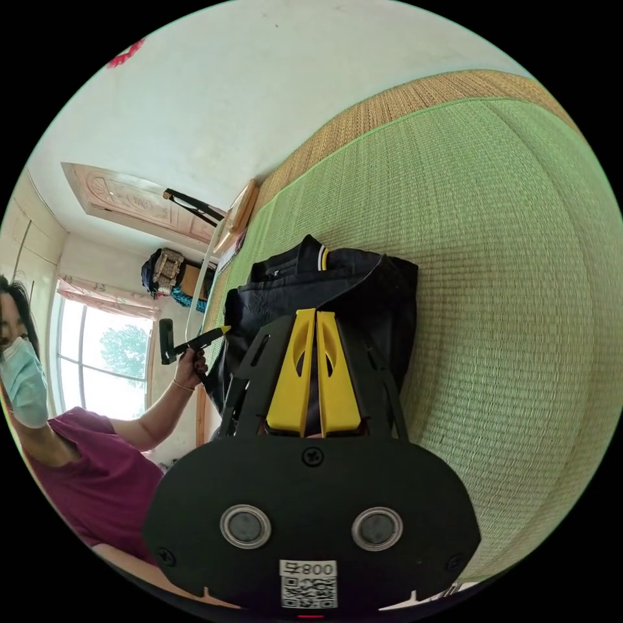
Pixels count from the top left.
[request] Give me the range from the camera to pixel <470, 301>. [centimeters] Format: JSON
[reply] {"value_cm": 13.4}
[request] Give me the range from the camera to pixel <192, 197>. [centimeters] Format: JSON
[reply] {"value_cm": 93.3}
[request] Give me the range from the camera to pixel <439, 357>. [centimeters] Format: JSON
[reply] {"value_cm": 14.7}
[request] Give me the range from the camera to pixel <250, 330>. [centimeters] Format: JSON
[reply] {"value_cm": 43.3}
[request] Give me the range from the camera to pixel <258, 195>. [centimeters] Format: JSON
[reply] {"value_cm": 78.0}
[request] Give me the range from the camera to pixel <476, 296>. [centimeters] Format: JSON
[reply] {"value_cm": 13.0}
